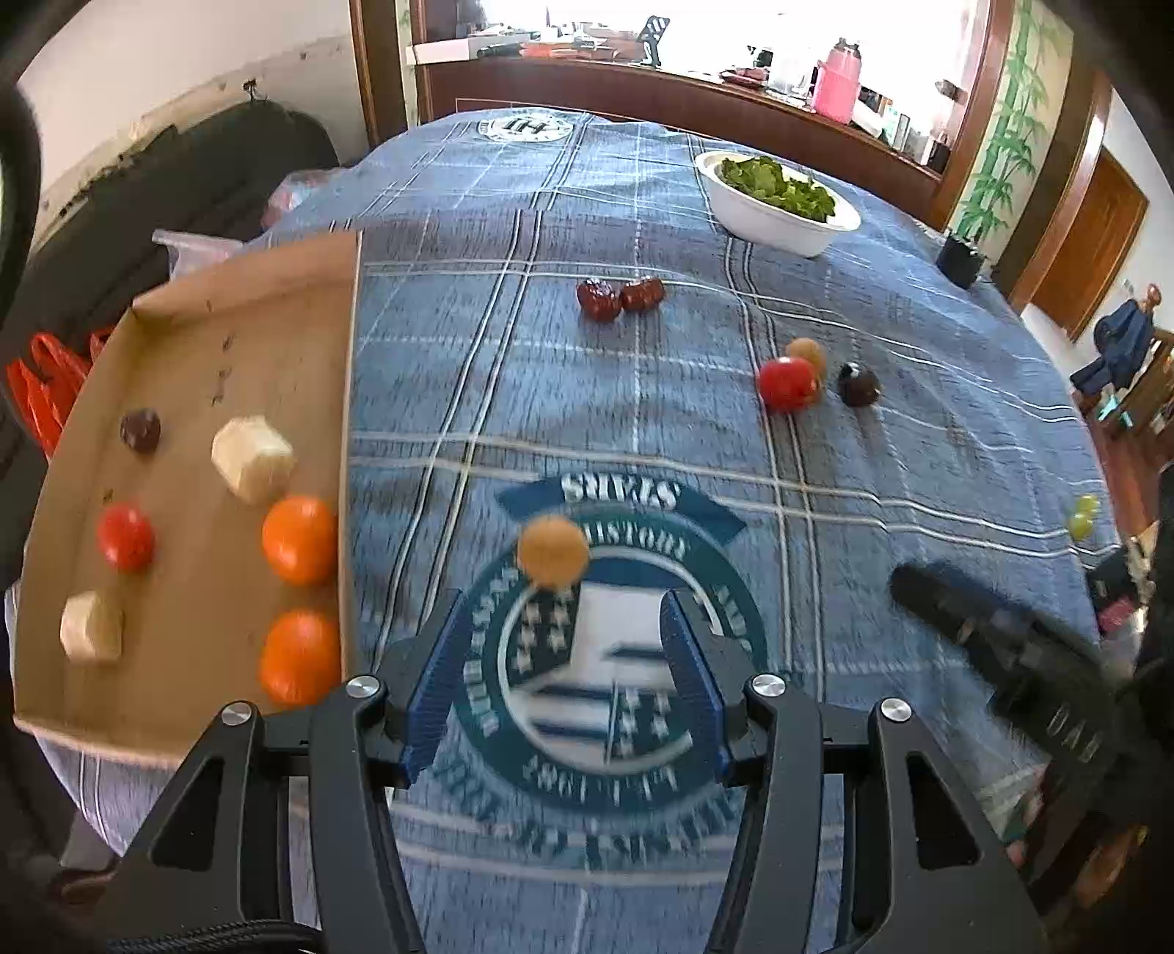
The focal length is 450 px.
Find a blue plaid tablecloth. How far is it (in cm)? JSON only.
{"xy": [918, 469], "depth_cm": 20.2}
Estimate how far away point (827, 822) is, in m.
0.113
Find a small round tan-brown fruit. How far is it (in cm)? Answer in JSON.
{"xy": [552, 551], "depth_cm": 15.3}
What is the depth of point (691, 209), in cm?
34.5
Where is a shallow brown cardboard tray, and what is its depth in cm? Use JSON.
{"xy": [199, 329], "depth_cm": 23.2}
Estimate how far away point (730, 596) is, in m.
0.165
